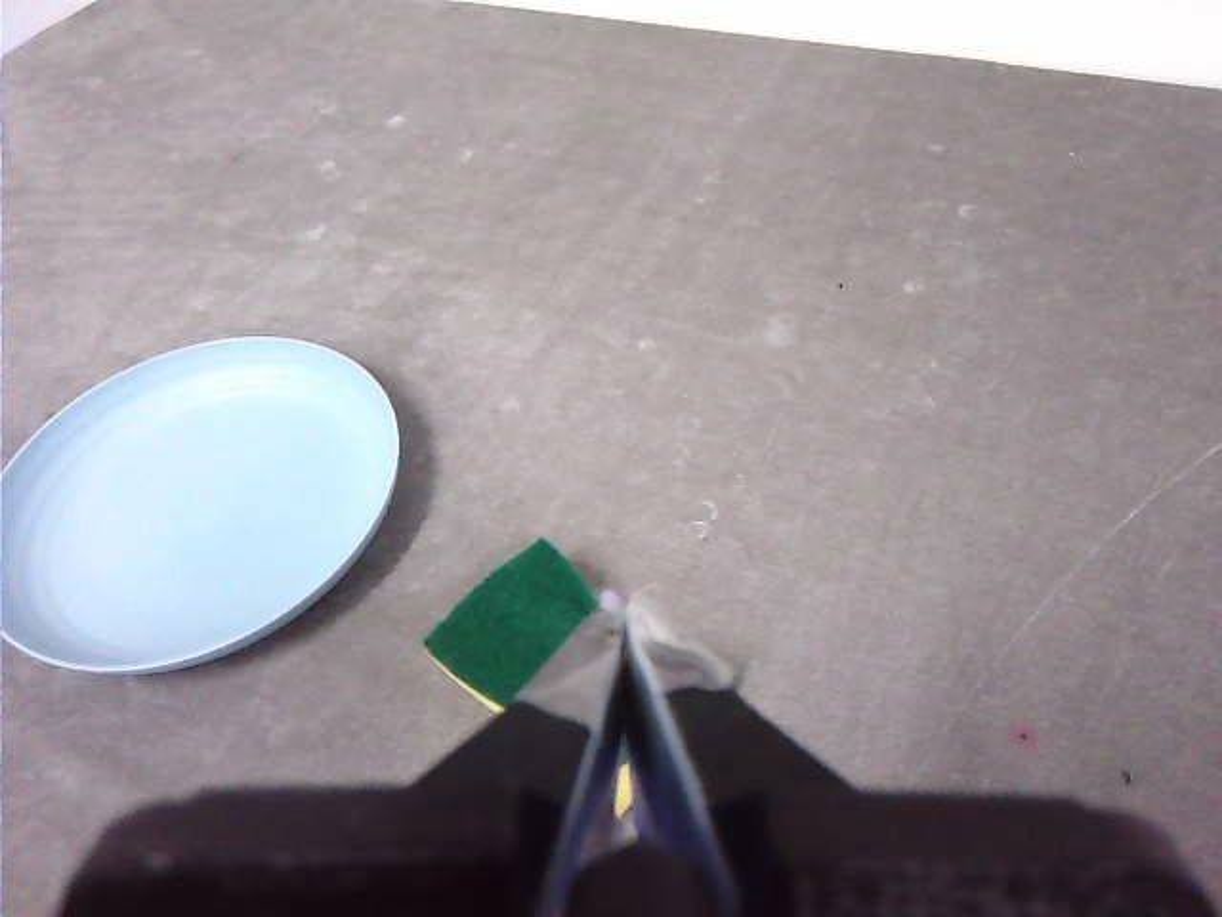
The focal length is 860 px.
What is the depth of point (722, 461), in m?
0.439
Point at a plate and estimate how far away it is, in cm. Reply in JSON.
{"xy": [191, 499], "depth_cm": 44.2}
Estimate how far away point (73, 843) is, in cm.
34.1
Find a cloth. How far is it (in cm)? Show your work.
Pixel: (508, 625)
Opposite edges: (457, 680), (573, 564)
Span in the image = √((573 - 457)² + (680 - 564)²) = 164 px
Physical span ≈ 6.6 cm
Depth = focal length · physical span / span in the image = 860 · 6.6 / 164 = 34.6 cm
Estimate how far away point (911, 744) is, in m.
0.343
